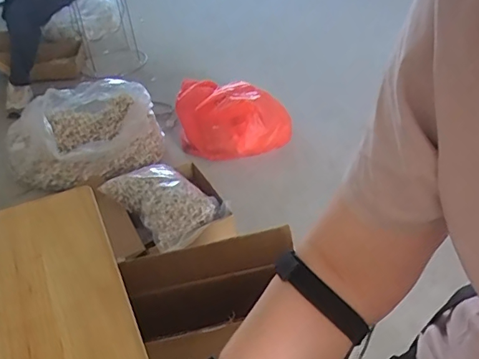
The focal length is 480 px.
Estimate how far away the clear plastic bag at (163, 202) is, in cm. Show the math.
Endpoints: (116, 176), (186, 246)
Actual span ≈ 28.6 cm
Span in the image = √((186 - 116)² + (246 - 176)²) = 99 px
Distance = focal length × actual span / span in the image = 480 × 28.6 / 99 = 138.7 cm
